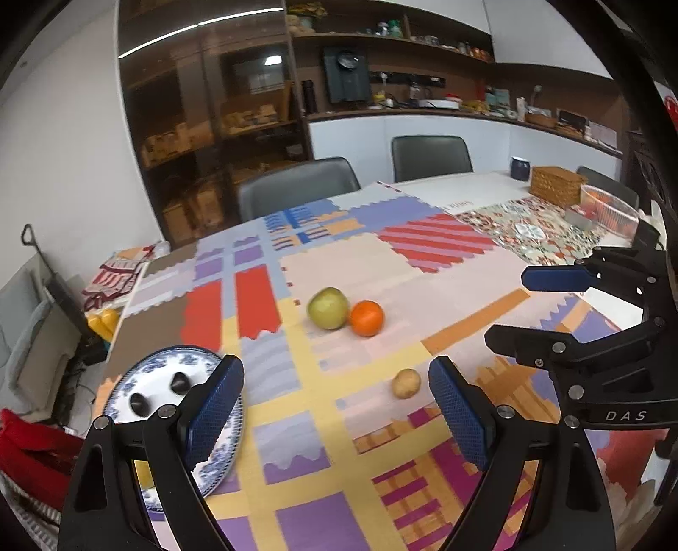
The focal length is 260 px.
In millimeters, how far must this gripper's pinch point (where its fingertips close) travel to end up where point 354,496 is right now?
139

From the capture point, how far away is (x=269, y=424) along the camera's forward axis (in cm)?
22.6

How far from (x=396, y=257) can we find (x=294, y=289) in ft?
0.58

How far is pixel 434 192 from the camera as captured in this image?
68.6 cm

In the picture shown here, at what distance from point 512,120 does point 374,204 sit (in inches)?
69.10

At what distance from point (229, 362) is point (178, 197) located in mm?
1422

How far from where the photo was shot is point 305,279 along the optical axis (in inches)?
16.25

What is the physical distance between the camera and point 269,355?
0.30 metres

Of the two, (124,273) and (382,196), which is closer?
(382,196)

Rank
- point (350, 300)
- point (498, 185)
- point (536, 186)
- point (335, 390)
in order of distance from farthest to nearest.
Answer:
point (498, 185), point (536, 186), point (350, 300), point (335, 390)

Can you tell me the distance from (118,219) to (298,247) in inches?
59.43

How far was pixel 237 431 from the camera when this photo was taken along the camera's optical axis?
20.7cm

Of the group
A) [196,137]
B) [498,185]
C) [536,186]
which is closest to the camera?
[536,186]

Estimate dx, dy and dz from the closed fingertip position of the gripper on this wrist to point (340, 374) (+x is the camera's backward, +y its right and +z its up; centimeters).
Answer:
(-13.4, 0.5, -5.6)

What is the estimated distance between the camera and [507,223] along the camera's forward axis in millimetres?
494

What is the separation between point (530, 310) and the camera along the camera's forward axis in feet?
0.94

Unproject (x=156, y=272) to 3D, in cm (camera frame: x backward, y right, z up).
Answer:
(-53.0, -44.0, 4.0)

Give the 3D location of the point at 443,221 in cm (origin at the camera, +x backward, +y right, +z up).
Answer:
(-51.9, 23.3, 14.4)

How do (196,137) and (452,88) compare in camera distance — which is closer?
(196,137)

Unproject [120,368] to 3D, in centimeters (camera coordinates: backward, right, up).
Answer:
(-29.2, -34.1, -12.6)

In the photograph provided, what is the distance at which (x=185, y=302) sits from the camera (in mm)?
408

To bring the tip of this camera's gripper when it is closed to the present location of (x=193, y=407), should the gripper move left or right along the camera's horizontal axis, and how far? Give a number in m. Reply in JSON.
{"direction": "left", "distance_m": 0.049}

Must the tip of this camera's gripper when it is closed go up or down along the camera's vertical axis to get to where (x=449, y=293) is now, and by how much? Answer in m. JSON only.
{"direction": "up", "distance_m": 0.027}

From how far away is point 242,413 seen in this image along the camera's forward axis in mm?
223

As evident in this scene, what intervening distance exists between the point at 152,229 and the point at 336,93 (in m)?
1.42

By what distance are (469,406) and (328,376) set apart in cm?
20.6

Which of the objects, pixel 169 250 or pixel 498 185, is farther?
pixel 169 250
